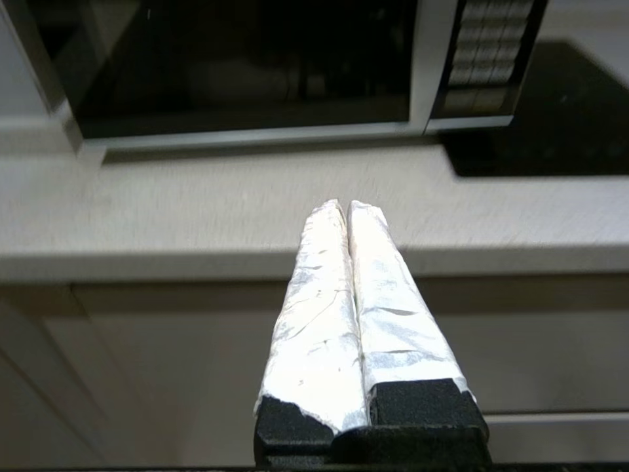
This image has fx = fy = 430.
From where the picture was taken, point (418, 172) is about 17.5 in away.
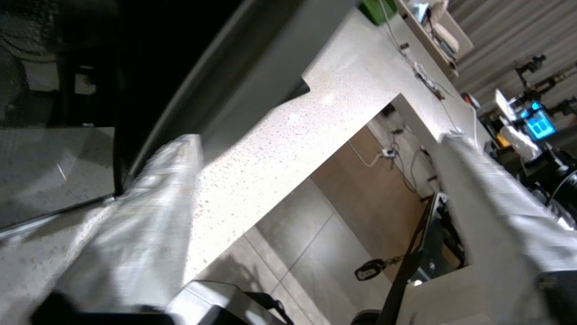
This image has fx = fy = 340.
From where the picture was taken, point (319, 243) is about 59.9 in away.
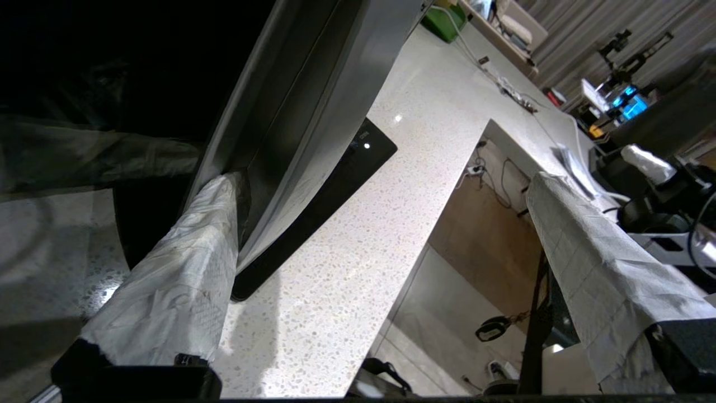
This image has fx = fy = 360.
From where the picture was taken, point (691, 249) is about 19.9 in away.
